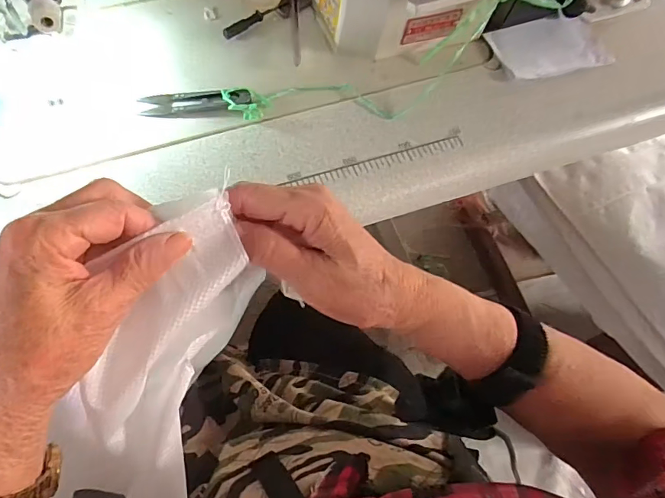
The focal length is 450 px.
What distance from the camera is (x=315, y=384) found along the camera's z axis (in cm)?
47.6

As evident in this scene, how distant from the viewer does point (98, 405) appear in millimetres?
229

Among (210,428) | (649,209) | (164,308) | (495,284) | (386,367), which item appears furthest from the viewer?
(495,284)

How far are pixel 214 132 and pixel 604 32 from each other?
0.383m

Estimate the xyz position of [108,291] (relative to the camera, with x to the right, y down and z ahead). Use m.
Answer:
(-0.102, 0.019, 0.196)

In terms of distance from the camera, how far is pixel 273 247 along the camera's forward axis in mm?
236

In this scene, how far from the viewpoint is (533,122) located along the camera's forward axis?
422 millimetres

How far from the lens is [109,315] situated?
0.639ft

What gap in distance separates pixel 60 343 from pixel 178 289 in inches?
2.45

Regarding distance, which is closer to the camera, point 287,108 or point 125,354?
point 125,354

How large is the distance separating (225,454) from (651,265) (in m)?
0.496

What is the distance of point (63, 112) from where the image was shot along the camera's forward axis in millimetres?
373

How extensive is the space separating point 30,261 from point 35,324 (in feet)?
0.086

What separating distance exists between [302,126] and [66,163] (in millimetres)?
200

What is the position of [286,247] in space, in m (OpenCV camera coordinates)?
(-0.025, -0.001, 0.238)

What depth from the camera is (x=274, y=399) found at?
1.441 feet

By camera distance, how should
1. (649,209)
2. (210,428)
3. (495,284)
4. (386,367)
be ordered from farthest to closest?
(495,284), (649,209), (386,367), (210,428)

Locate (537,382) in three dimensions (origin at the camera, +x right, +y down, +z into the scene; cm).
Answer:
(12.2, 8.1, 28.7)

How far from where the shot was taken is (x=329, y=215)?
0.785 feet

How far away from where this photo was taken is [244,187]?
0.765ft

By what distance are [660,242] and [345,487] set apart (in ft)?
1.540

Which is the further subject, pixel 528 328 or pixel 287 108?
pixel 287 108

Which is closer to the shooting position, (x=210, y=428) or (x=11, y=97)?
(x=11, y=97)
